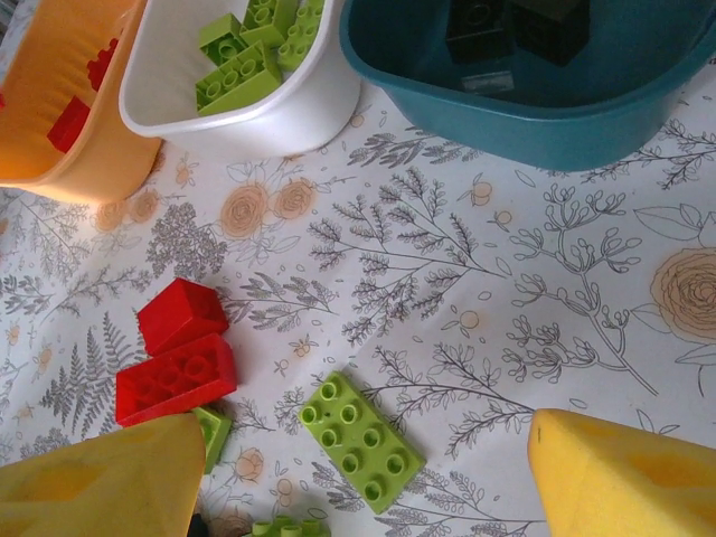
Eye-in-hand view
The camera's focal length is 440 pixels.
**Question:** What's nearer the camera in this picture, the flat lime green lego near (359,441) or point (55,26)? Answer in JSON.
**Answer:** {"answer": "flat lime green lego near (359,441)"}

**Question:** Taking depth into account, what's the distance between point (483,68) and the flat lime green lego near (359,441)? Report lengths in cm. Answer in JSON.
**Answer:** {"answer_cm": 21.2}

**Question:** need distance point (121,48) to point (223,266)
Report lengths in cm. Answer in JSON.
**Answer:** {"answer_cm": 17.5}

